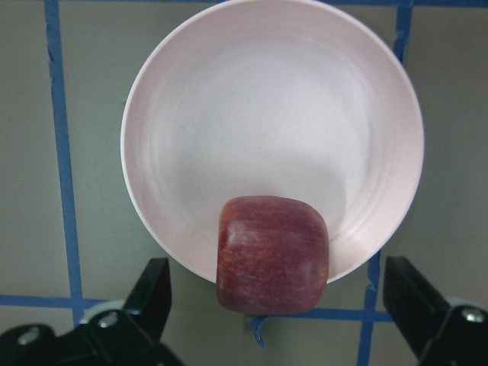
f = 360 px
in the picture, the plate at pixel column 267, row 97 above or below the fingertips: Above.
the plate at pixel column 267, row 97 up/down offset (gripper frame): Up: 8 cm.
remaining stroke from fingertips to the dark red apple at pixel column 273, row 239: 4 cm.
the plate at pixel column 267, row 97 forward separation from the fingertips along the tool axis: 10 cm.
